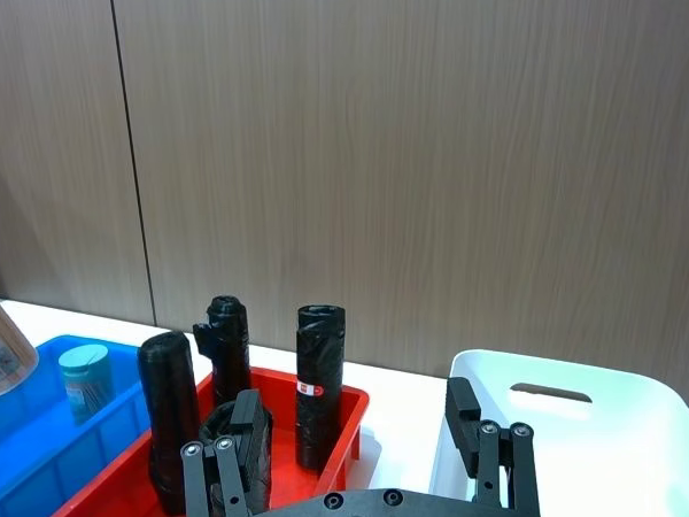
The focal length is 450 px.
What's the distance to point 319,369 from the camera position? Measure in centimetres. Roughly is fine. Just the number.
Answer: 43
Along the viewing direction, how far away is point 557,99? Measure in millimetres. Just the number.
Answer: 479
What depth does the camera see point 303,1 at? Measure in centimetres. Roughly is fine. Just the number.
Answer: 53
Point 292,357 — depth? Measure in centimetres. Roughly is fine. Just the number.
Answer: 67
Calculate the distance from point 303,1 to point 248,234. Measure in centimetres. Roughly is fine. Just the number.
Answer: 31
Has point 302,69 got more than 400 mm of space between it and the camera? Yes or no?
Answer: Yes
